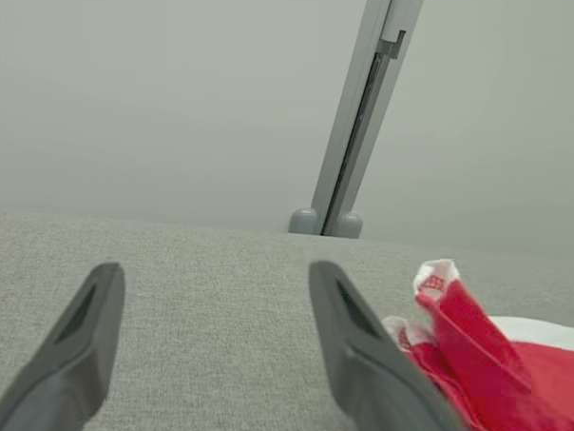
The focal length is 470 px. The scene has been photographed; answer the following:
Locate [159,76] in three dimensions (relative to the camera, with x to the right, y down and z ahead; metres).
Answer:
(-0.164, -0.178, 0.597)

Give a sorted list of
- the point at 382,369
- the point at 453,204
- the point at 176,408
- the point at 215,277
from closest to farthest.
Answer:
the point at 382,369
the point at 176,408
the point at 215,277
the point at 453,204

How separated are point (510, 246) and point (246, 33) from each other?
0.57 metres

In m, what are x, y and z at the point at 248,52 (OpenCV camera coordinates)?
(-0.050, -0.206, 0.606)

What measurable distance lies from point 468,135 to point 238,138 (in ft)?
1.10

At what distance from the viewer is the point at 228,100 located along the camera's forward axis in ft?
2.07

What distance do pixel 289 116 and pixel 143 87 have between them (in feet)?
0.65

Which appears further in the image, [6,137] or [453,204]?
[453,204]

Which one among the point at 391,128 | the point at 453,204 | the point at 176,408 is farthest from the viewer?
the point at 453,204

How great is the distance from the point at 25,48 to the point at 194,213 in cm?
31.1

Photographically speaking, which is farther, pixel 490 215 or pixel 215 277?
pixel 490 215

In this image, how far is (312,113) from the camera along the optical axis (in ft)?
2.17

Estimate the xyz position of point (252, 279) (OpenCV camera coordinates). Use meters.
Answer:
(-0.023, 0.042, 0.308)

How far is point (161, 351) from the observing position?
227 millimetres

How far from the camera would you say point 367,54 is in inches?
25.24

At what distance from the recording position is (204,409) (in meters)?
0.20

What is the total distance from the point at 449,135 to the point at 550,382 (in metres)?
0.53

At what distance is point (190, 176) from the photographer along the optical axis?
2.204 ft

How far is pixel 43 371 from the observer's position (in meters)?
0.07

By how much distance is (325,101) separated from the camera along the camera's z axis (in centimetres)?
65.8

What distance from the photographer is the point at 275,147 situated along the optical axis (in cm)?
67.6

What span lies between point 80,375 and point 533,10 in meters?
0.73

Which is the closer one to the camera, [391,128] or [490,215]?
[391,128]
